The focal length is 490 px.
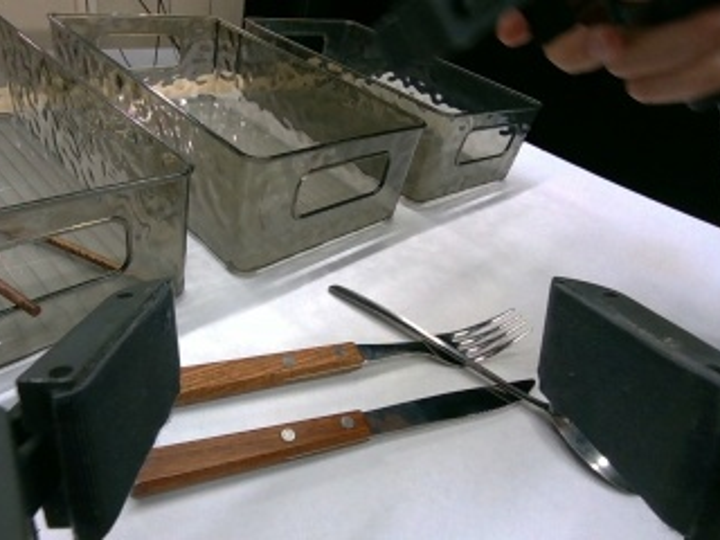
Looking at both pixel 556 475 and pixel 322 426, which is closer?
pixel 322 426

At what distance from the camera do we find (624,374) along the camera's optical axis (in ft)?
0.27

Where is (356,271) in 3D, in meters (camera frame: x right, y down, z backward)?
(-0.003, 0.001, -0.316)

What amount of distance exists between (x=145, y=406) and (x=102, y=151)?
0.25m

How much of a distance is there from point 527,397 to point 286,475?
5.21 inches

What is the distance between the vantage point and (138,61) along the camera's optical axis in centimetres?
43.3

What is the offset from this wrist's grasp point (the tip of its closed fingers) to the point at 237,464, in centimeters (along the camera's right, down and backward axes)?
(-4.8, 6.8, -7.1)

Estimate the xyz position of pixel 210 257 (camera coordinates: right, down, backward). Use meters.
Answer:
(-0.091, -0.008, -0.291)

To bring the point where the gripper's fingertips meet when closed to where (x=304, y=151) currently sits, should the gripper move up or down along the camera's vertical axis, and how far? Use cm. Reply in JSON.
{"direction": "up", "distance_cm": 7.1}

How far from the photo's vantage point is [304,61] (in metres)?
0.40

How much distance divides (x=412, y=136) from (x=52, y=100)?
23.7cm

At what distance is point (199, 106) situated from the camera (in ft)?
1.53

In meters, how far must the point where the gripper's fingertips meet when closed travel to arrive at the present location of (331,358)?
0.13

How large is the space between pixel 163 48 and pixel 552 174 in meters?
0.42

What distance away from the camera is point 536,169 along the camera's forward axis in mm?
538

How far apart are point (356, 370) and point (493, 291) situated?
0.431 ft

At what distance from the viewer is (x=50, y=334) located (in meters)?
0.20

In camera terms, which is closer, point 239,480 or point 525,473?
point 239,480

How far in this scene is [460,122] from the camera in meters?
0.37

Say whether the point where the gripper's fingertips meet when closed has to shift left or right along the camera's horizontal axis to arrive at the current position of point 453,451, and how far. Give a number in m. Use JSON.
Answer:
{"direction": "right", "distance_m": 0.041}

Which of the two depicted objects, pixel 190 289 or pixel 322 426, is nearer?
pixel 322 426

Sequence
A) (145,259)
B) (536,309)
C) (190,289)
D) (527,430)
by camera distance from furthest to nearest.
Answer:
(536,309) → (190,289) → (527,430) → (145,259)

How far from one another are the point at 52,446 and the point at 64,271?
0.736 ft

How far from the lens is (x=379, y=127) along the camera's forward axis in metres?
0.37

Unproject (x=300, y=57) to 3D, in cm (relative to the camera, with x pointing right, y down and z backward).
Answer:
(-5.3, -18.6, -42.3)

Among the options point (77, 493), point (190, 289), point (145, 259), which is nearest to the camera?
point (77, 493)

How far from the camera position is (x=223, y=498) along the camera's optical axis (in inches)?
7.09
